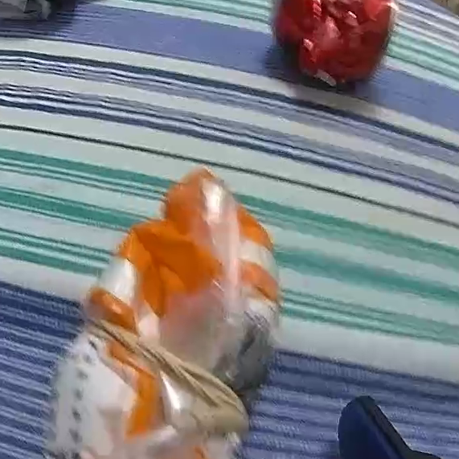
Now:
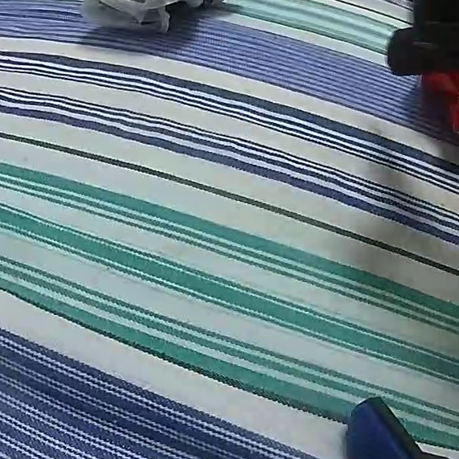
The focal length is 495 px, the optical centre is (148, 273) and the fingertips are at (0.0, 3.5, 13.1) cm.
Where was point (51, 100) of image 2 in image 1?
out of view
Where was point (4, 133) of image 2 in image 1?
out of view
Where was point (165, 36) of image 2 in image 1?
[46, 22]
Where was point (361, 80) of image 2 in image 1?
[219, 41]
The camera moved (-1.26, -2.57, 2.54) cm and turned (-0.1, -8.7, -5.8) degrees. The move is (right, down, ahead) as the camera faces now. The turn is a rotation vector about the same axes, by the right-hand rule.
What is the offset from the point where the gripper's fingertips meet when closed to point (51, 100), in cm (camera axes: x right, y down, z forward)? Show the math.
Match in image 1: out of view, so can't triangulate
Depth ~ 19.0 cm
Right of the camera ~ -4.0 cm
Down from the camera ~ -7.1 cm
Offset = (right, down, depth) - fingertips = (-4.0, -7.1, 19.0) - (0.0, 3.5, 13.1) = (-4.0, -10.6, 5.9) cm
Would the fingertips close on that exact spot? no
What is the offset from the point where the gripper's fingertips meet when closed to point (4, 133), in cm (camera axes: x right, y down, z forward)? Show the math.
Match in image 1: out of view, so can't triangulate
Depth ~ 17.8 cm
Right of the camera ~ -5.5 cm
Down from the camera ~ -5.4 cm
Offset = (right, down, depth) - fingertips = (-5.5, -5.4, 17.8) - (0.0, 3.5, 13.1) = (-5.5, -8.9, 4.7) cm
Would the fingertips close on that exact spot? no
